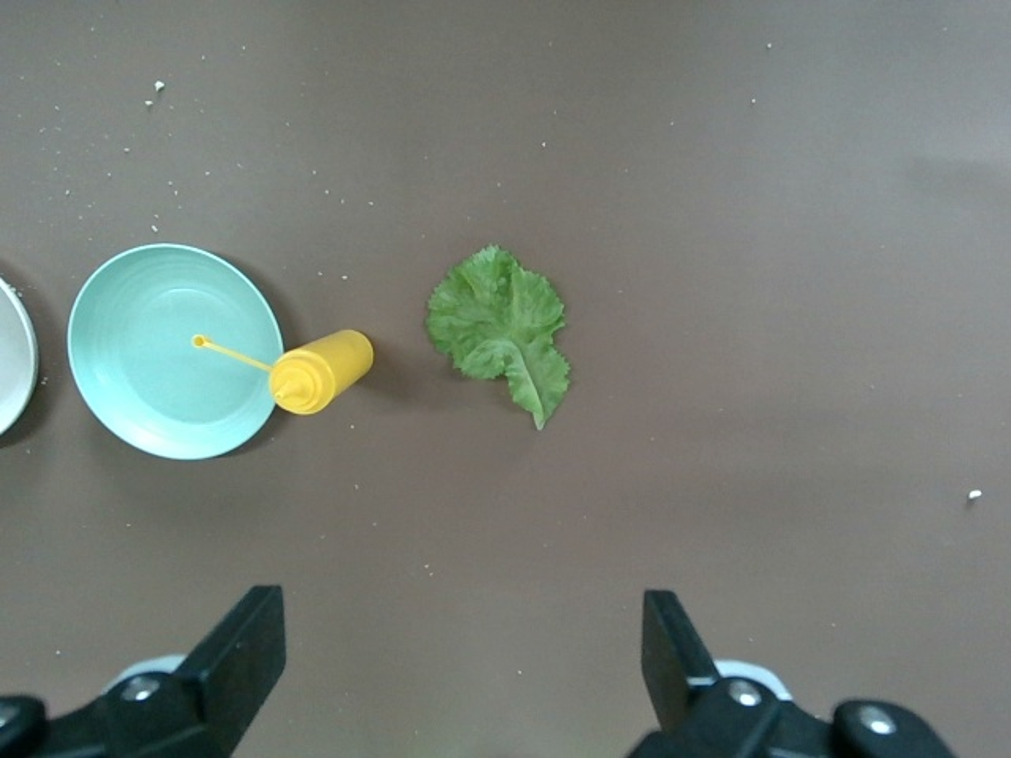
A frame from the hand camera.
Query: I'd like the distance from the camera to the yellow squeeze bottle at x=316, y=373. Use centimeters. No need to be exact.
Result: 43 centimeters.
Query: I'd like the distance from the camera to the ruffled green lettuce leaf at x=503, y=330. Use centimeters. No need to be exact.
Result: 56 centimeters.
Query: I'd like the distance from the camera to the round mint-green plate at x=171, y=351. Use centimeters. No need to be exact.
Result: 57 centimeters.
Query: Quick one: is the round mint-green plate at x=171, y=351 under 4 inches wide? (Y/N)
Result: N.
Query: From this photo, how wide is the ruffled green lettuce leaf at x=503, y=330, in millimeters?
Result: 145 millimeters.
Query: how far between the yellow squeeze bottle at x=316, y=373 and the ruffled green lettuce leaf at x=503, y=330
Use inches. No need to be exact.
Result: 7 inches.
